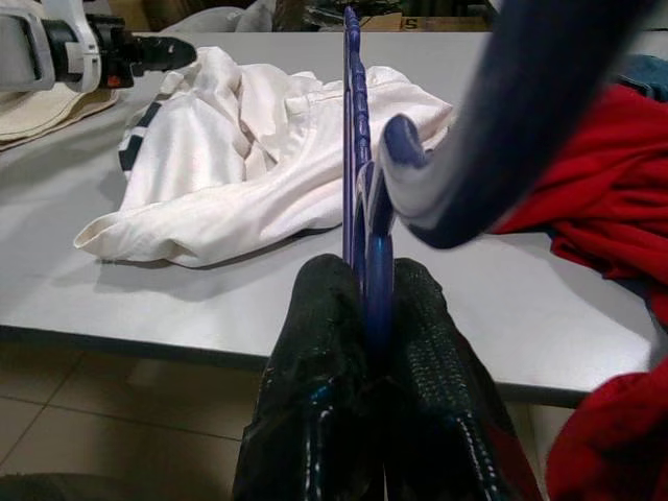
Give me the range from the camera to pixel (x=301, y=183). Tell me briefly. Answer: Looks like 31.0 centimetres.
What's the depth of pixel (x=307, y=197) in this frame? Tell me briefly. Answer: 30.7 centimetres from the camera.
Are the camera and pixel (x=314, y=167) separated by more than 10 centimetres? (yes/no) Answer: yes
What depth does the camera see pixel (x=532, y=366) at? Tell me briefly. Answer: Roughly 22.1 centimetres.
